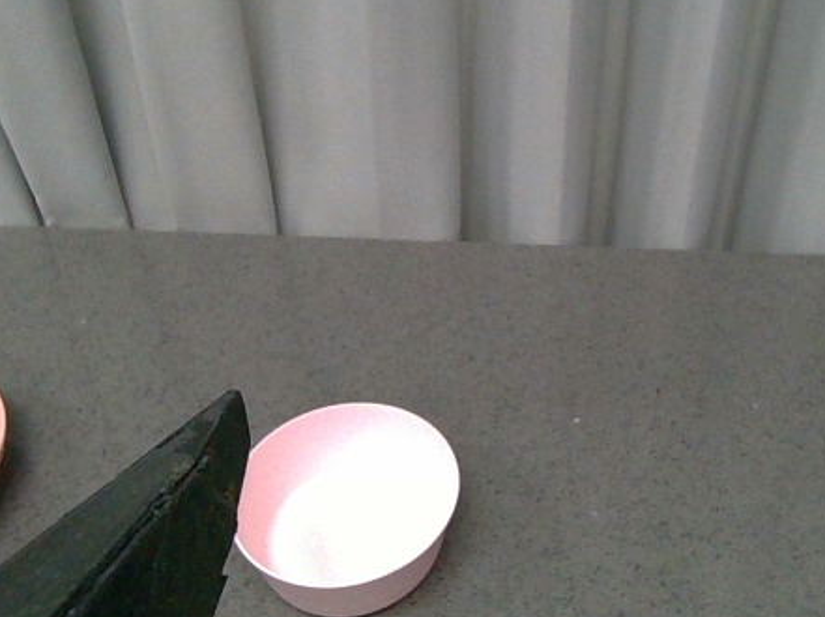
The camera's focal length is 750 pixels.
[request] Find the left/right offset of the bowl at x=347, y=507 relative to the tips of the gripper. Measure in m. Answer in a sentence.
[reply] The side-to-side move that centers the gripper on the bowl at x=347, y=507 is 0.086 m left.
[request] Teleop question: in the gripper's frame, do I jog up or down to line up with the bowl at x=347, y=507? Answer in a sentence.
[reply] To aim directly at the bowl at x=347, y=507, the end effector must shift, in its own frame, down.
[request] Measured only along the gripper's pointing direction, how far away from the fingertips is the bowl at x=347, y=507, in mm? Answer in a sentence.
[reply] For the fingertips to be even with the bowl at x=347, y=507, the arm must advance 224 mm.
